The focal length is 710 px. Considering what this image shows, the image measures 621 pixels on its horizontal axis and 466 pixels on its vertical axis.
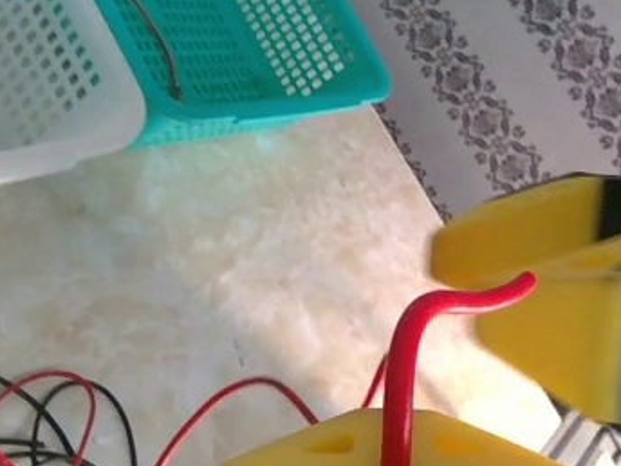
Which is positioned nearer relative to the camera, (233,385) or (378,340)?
(233,385)

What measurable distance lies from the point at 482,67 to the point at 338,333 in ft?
1.162

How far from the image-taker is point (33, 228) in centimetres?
47.2

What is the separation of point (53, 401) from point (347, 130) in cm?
40.7

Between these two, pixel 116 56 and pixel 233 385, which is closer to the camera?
pixel 116 56

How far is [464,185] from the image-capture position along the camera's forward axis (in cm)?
81.1

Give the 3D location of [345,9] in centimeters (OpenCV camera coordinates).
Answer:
(3.2, -20.2, 63.2)

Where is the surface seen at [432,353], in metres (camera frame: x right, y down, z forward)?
(0.114, 0.110, 0.655)

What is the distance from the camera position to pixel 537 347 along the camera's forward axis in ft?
0.508

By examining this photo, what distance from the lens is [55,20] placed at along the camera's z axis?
0.447 metres

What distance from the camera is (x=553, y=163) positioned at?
0.738 metres

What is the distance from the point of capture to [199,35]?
649 millimetres

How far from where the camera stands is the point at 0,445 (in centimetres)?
40.2

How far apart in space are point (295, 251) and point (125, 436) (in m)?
0.214

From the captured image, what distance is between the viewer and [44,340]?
0.444 metres

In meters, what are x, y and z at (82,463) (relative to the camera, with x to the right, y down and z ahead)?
(-0.128, 0.129, 0.424)

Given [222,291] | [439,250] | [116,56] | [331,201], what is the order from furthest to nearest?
[331,201] > [222,291] > [116,56] > [439,250]

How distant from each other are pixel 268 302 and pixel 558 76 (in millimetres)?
389

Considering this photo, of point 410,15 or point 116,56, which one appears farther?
point 410,15

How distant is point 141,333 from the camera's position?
48.6 centimetres

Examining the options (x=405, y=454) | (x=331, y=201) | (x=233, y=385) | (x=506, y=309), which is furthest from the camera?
(x=331, y=201)

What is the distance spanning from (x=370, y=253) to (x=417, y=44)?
0.929 ft

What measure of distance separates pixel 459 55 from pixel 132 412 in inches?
20.57
